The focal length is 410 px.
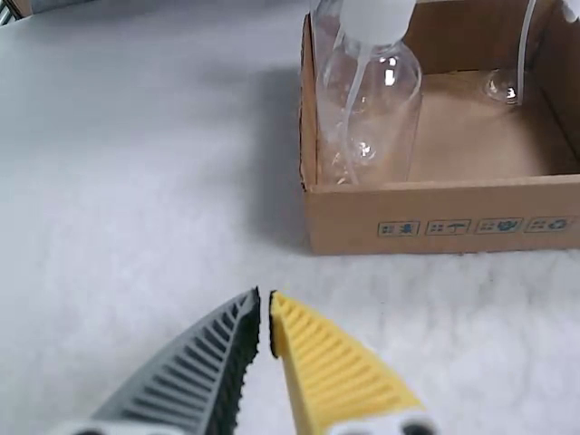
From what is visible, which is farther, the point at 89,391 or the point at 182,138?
the point at 182,138

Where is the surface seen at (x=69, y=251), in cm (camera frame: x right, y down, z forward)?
(-14.6, 2.2, 26.9)

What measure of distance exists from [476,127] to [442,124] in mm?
24

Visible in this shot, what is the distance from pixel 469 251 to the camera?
0.802 ft

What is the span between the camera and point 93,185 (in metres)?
0.301

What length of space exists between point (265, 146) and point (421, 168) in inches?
4.50

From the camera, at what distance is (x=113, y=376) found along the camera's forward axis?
0.220 meters

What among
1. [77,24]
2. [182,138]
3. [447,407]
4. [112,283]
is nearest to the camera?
[447,407]

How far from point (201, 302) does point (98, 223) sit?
10.0 cm

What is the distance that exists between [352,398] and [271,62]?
13.02 inches

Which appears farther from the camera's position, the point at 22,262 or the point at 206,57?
the point at 206,57

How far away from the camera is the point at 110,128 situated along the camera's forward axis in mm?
336

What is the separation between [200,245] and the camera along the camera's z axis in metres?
0.263

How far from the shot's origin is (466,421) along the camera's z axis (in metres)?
0.194

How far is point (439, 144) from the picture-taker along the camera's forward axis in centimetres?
30.1

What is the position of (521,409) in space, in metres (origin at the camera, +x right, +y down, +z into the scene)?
(0.110, 0.092, 0.196)

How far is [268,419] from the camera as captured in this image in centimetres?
20.2
